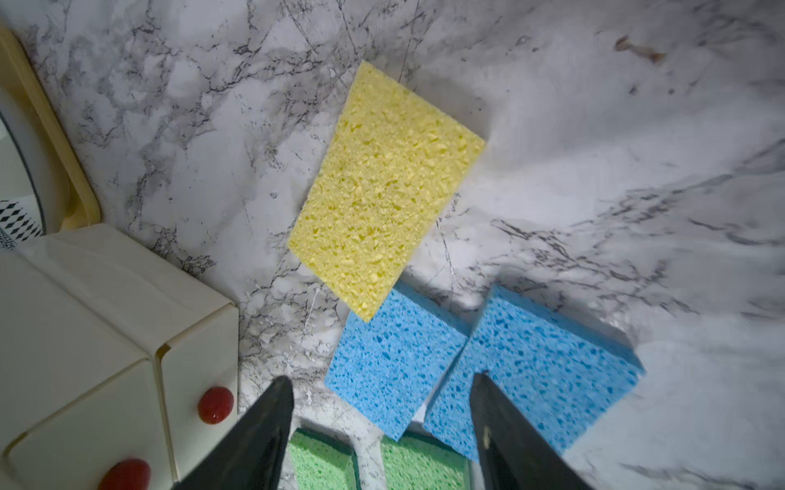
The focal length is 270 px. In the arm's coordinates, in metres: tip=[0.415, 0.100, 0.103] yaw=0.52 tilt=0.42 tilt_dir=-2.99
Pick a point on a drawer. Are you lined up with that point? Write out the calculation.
Drawer: pixel (107, 429)
Spot straight below the gripper: (440, 278)
Error right in the image ≈ -0.204 m
Error up in the image ≈ -0.103 m
Image right, in the arm's axes = (cos(yaw), sin(yaw)) = (cos(0.52), sin(0.52)) = (0.868, 0.497)
Image up, in the arm's axes = (-sin(yaw), cos(yaw)) = (-0.497, 0.868)
Move = error right * image right + error up * image up = -0.204 * (0.868, 0.497) + (-0.103) * (-0.497, 0.868) = (-0.126, -0.191) m
Goal = tip + move = (0.415, 0.100) + (-0.126, -0.191) = (0.289, -0.091) m
Length of the move = sqrt((-0.126)^2 + (-0.191)^2) = 0.229 m
Lined up (within 0.02 m)? 0.229 >= 0.02, so no
